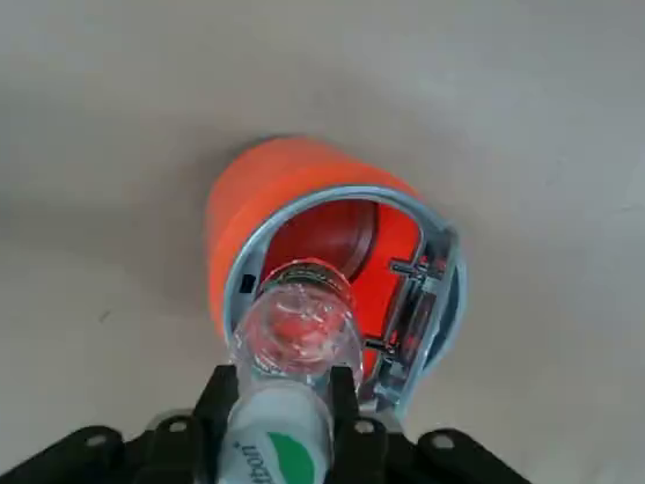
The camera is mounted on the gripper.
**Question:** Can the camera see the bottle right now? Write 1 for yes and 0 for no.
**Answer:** 1

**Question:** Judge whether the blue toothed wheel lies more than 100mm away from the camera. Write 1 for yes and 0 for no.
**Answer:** not in frame

